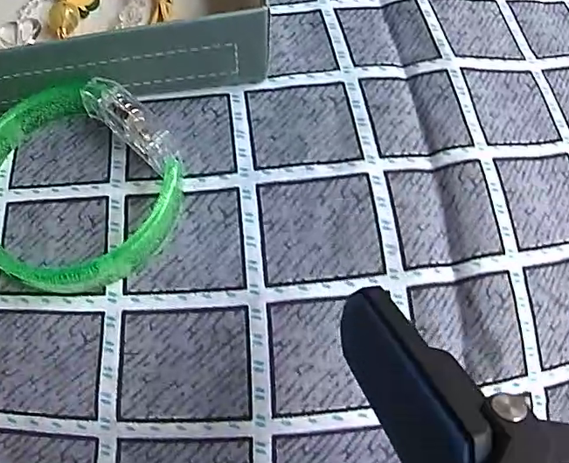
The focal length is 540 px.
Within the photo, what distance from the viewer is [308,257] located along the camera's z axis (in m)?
0.169

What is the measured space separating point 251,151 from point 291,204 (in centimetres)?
2.4

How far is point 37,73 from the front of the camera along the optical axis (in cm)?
16.6

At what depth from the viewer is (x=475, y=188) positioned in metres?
0.179

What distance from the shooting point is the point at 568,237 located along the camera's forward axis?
17.6 centimetres

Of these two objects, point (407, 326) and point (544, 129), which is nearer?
point (407, 326)

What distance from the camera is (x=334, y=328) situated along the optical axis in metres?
0.159

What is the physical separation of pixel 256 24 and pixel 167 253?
8.0 cm

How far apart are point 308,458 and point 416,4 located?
0.580ft

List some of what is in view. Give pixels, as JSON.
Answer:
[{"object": "green bangle", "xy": [71, 190]}]

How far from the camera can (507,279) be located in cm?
16.7

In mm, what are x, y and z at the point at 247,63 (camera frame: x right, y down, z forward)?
(-12, -59, 184)

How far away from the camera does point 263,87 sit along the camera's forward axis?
195 mm

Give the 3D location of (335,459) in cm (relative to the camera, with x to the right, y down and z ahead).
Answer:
(1.8, 6.4, 14.4)

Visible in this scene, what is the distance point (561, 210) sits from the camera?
0.589ft

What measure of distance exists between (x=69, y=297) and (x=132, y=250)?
0.092 feet

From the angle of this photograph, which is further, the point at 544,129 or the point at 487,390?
the point at 544,129

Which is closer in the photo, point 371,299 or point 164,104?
point 371,299
